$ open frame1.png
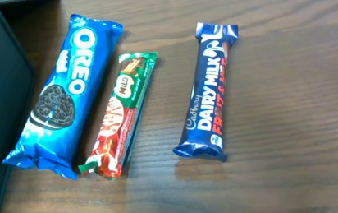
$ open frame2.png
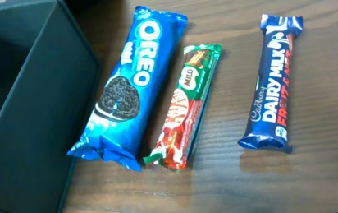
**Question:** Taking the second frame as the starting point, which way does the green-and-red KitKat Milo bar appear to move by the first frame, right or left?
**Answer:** left

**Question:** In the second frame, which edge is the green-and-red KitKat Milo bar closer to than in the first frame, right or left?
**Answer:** right

